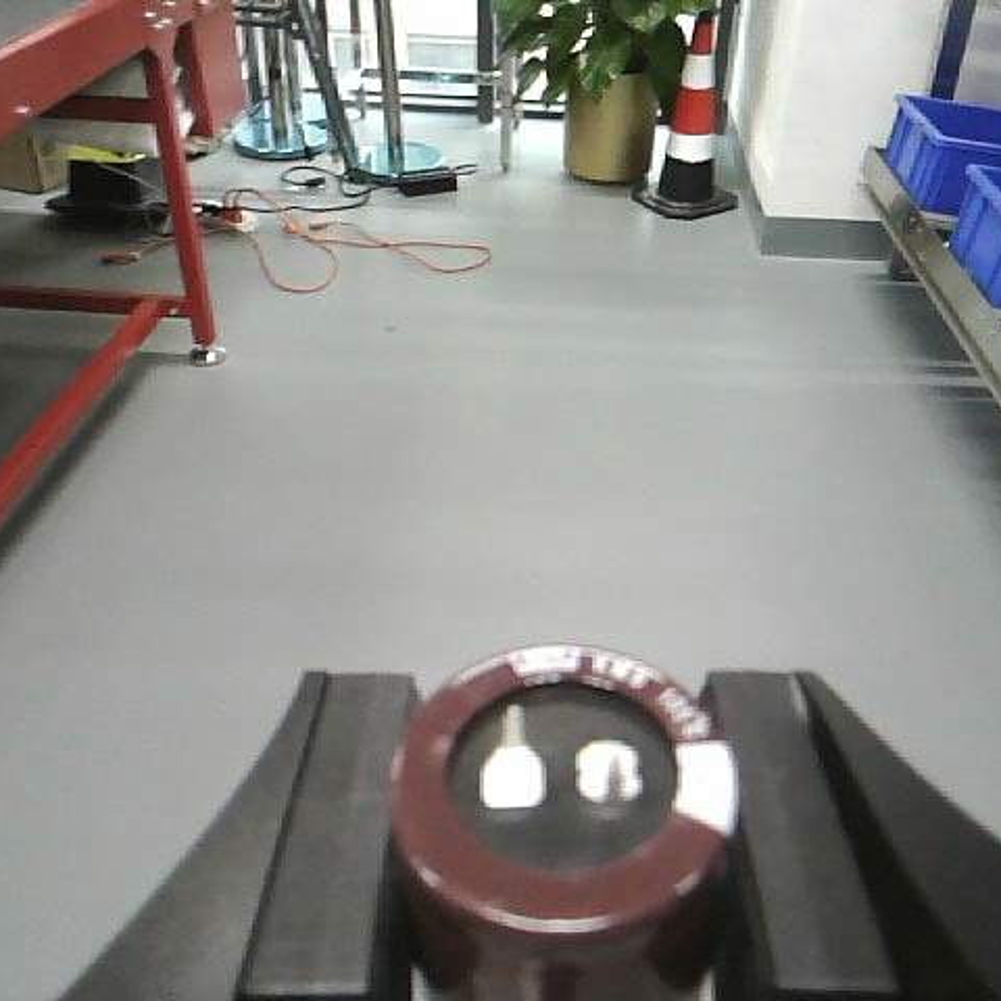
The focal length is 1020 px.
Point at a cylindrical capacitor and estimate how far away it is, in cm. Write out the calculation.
Position in the image: (566, 793)
Endpoints: (393, 823), (733, 823)
Apparent size = 733 - 393 = 340 px
Real size ≈ 3.2 cm
Depth = focal length * real size / apparent size = 1020 * 3.2 / 340 = 9.6 cm
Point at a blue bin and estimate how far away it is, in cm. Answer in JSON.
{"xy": [937, 178], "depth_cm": 224.0}
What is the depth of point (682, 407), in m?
2.194
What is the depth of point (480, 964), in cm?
9.2
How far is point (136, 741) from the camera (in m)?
1.397
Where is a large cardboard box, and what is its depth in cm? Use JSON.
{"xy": [23, 161], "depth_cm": 289.0}
